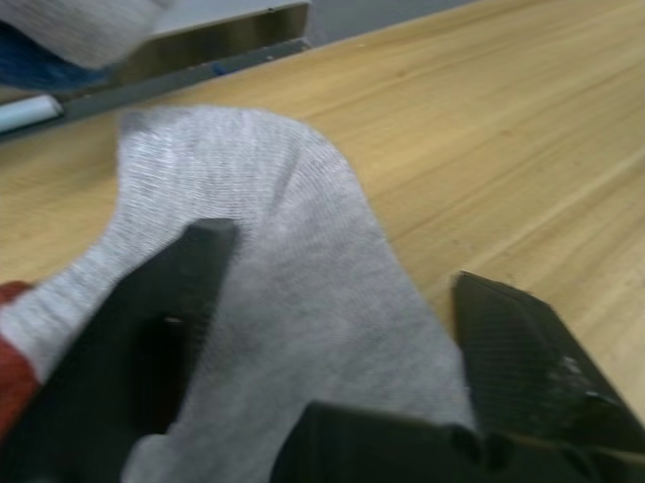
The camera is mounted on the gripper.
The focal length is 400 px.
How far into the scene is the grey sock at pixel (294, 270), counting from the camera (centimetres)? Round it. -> 10
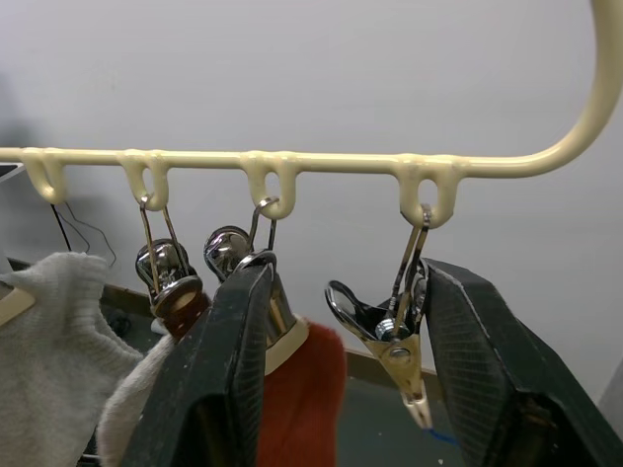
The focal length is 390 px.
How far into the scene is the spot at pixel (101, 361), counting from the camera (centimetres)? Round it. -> 16
